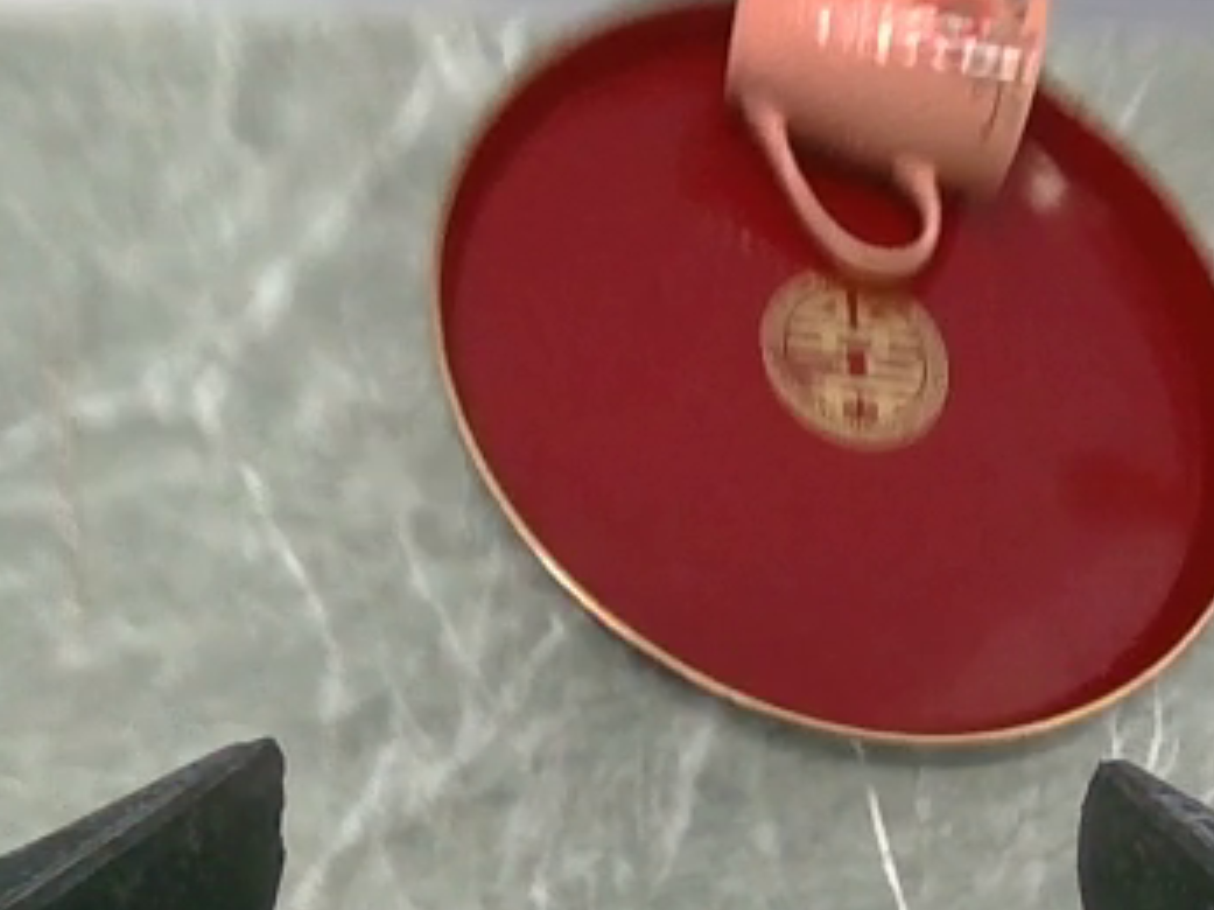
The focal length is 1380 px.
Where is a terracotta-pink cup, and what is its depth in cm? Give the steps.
Location: (883, 54)
Edges: (742, 110), (1022, 115)
Span in the image = sqrt((1022 - 742)**2 + (115 - 110)**2) = 280 px
Real span ~ 9.8 cm
Depth = focal length * real span / span in the image = 1380 * 9.8 / 280 = 48.3 cm
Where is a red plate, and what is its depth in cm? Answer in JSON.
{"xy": [935, 509], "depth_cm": 47.4}
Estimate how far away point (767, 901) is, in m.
0.41
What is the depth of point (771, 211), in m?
0.50
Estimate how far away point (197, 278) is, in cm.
43.6
